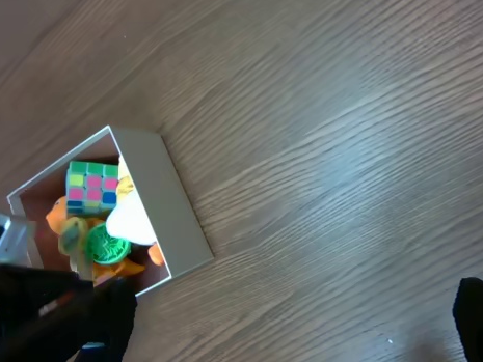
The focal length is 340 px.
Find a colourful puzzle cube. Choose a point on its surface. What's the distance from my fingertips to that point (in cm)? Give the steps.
Where the fingertips would meet: pixel (289, 297), depth ≈ 9.5 cm
Colourful puzzle cube: pixel (90, 175), depth ≈ 43.0 cm
Ahead = object depth - fingertip depth = 43.0 - 9.5 = 33.5 cm
Right of the fingertips ≈ -25.5 cm
Down from the fingertips ≈ -3.2 cm
Straight-line distance = sqrt(ahead^2 + right^2 + down^2) = sqrt(33.5^2 + (-25.5)^2 + (-3.2)^2) = 42.2 cm
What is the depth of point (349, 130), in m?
0.395
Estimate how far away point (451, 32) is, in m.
0.362
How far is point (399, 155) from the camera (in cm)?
37.8
